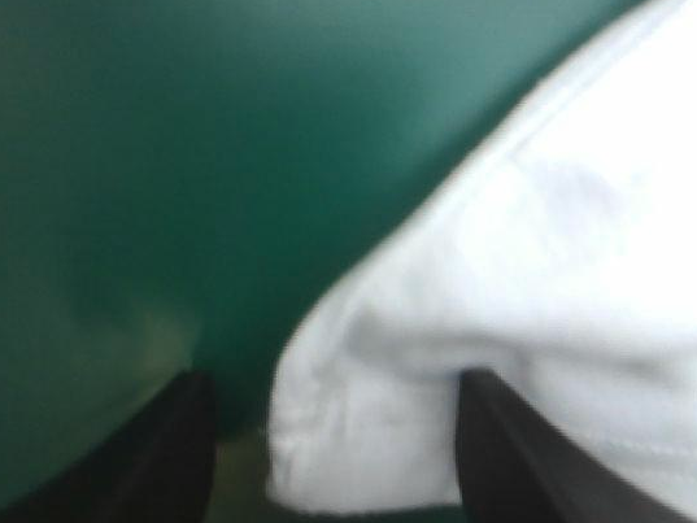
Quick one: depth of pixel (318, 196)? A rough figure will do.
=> ~12 centimetres
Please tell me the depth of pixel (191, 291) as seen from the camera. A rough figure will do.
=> ~12 centimetres
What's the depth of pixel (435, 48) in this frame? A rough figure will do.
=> ~11 centimetres
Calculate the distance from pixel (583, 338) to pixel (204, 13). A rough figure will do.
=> ~9 centimetres
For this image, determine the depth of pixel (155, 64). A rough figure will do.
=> ~11 centimetres
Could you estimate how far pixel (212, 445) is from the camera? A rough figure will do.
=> ~11 centimetres
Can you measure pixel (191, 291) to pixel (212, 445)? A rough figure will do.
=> ~3 centimetres
